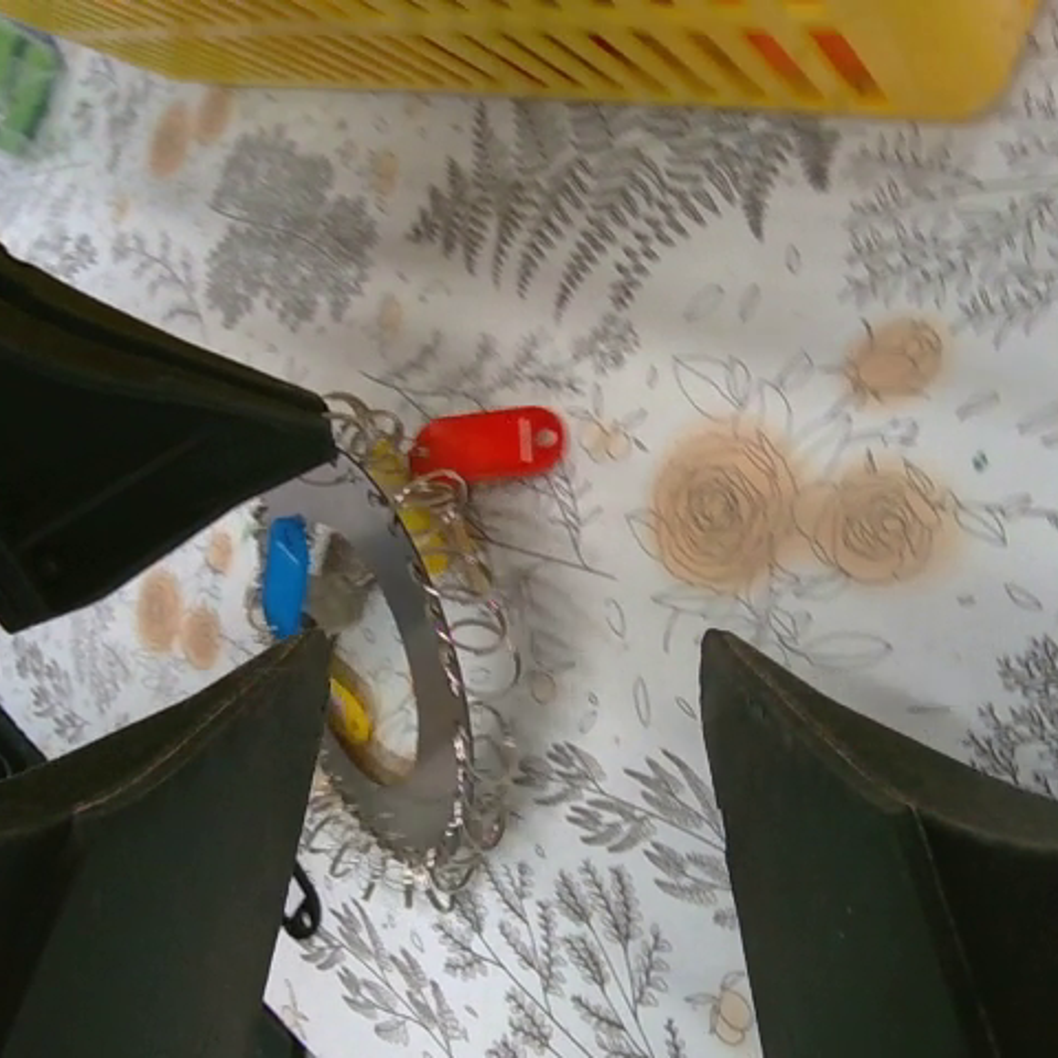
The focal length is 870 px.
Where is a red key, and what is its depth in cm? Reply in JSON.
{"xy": [514, 441], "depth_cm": 26.0}
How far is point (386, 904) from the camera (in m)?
0.298
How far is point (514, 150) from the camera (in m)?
0.286
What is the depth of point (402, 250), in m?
0.318
